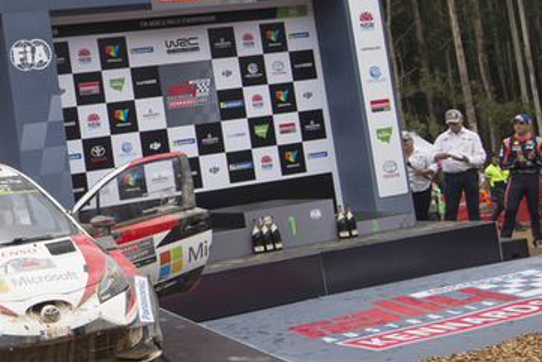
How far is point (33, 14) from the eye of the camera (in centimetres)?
1084

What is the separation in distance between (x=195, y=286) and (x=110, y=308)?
3.07 metres

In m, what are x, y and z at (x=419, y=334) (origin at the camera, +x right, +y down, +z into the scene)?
(1.18, 1.23, 7.46)

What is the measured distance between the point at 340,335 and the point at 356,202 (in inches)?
235

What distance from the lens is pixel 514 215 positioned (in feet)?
38.5

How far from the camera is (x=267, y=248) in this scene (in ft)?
34.7

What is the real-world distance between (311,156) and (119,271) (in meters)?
7.90

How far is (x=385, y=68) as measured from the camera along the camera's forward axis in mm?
13289

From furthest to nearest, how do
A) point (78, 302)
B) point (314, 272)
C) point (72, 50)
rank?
1. point (72, 50)
2. point (314, 272)
3. point (78, 302)

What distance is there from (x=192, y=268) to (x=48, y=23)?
4.62 meters

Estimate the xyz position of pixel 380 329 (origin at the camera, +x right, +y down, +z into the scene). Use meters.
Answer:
(0.91, 1.26, 7.80)

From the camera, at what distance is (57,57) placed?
12043 mm

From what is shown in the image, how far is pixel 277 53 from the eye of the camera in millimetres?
13445

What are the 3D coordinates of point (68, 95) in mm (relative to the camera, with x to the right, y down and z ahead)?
(-2847, -1201, 12134)

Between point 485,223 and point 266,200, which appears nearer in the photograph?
point 485,223

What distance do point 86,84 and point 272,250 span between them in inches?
150

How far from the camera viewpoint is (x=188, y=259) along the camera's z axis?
785 cm

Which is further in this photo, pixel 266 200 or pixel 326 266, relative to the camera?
pixel 266 200

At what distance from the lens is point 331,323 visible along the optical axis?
27.0ft

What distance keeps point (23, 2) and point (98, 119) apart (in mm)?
2235

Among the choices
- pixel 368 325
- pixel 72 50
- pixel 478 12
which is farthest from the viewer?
pixel 478 12

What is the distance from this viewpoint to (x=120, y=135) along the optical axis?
494 inches
